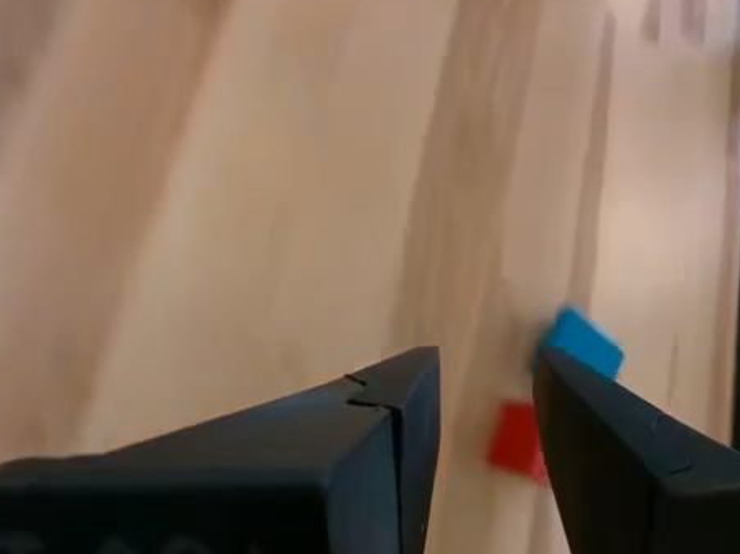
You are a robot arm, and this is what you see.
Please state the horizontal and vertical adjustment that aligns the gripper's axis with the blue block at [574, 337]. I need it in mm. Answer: right by 50 mm; down by 50 mm
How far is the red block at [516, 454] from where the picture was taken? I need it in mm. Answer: approximately 220 mm
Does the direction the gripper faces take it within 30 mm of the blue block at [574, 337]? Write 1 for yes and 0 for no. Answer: 0
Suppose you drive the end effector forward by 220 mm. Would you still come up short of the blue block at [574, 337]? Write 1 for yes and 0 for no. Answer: 0
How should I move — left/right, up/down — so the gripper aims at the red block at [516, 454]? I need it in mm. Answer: right by 22 mm; down by 88 mm
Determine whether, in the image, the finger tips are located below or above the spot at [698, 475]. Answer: above
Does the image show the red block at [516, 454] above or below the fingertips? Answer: below
